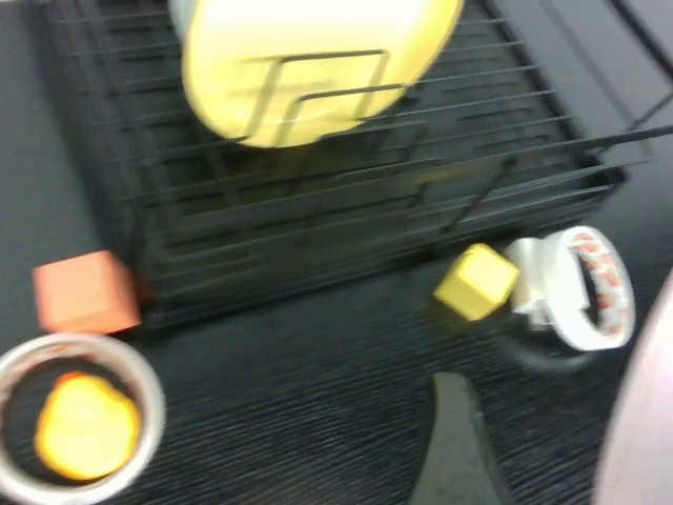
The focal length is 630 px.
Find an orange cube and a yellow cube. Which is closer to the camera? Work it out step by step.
Orange cube: pixel (85, 291), depth ≈ 35.9 cm
Yellow cube: pixel (475, 281), depth ≈ 46.9 cm
Depths: 35.9 < 46.9
Closer: orange cube
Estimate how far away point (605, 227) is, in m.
0.579
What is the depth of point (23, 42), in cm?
47.2
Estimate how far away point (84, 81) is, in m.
0.447
